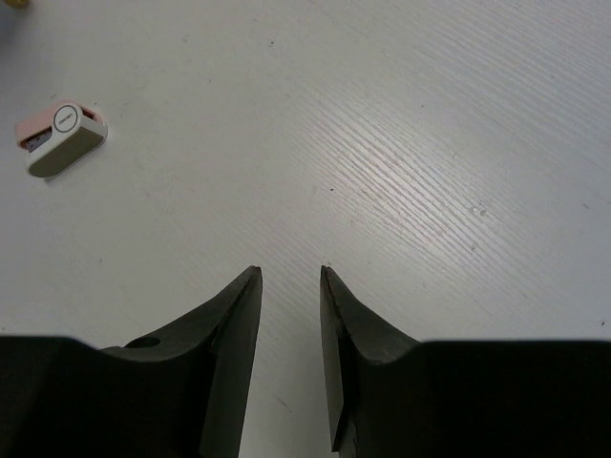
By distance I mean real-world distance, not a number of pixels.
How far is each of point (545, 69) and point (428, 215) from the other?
116 mm

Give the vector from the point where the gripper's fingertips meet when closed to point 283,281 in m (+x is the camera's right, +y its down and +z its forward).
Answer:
(-0.009, 0.015, 0.103)

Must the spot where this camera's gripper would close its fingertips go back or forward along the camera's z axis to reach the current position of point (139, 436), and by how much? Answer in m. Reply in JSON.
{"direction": "back", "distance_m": 0.099}

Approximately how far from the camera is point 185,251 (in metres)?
0.268

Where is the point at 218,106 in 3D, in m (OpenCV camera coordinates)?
(-0.064, -0.094, 0.273)

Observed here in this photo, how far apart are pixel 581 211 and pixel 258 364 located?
223 millimetres

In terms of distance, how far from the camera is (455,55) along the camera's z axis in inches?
9.52

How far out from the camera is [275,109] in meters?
0.264

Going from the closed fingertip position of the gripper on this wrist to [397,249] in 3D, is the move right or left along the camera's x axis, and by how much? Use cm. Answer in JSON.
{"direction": "right", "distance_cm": 6.5}

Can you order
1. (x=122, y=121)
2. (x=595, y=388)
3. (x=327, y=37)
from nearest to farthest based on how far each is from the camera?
(x=595, y=388) < (x=327, y=37) < (x=122, y=121)

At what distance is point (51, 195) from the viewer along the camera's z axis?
29.7 centimetres

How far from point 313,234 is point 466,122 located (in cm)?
12.1

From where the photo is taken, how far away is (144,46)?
0.291 m

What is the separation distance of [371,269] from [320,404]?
3.66 inches

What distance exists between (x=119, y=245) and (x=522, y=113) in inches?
11.50

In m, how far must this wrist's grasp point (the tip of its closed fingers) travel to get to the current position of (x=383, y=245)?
0.108

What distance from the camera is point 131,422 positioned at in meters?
0.048

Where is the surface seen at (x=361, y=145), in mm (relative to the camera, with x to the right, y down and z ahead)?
(37, -60, 249)

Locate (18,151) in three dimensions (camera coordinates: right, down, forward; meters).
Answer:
(-0.239, -0.070, 0.307)

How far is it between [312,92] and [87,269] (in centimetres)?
21.5

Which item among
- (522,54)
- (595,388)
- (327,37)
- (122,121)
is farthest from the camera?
(122,121)

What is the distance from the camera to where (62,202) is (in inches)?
11.57

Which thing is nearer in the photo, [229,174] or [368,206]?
[368,206]

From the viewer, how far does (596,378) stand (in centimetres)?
3.2

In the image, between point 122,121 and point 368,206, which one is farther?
point 122,121

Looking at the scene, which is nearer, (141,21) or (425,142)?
(425,142)

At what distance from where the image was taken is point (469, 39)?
24.1 cm
